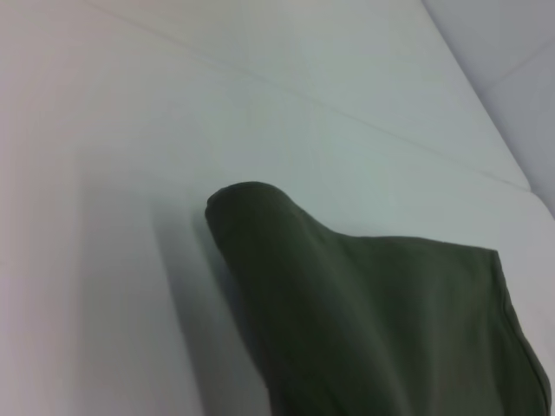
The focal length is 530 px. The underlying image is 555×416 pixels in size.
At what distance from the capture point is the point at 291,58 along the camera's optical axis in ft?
1.526

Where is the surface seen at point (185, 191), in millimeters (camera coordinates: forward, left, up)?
(277, 45, 10)

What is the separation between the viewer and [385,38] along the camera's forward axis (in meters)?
0.699

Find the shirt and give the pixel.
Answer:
(363, 312)

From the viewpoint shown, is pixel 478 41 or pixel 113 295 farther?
pixel 478 41

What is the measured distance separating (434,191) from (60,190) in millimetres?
386

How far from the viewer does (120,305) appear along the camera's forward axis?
213 mm

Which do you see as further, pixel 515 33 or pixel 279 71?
pixel 515 33

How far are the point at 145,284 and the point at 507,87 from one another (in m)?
0.789

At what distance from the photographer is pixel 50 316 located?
0.192 metres

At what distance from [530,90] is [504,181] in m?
0.207

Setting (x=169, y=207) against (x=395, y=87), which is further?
(x=395, y=87)

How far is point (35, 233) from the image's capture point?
0.207 m

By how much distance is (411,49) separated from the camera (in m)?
0.759

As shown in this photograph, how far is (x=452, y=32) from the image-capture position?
0.927m

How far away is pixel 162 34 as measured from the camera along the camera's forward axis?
13.62 inches

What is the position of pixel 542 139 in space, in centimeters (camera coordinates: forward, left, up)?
(80.4, -40.8, 10.9)

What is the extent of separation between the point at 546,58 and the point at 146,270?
790 millimetres
